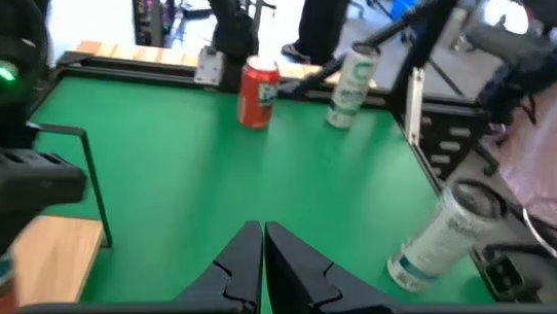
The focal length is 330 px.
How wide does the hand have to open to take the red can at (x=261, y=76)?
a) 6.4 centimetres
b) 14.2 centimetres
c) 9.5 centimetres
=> a)
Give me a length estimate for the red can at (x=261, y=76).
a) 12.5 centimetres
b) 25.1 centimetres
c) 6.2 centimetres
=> a)
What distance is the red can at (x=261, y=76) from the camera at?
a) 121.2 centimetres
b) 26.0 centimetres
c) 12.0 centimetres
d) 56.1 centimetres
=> d)
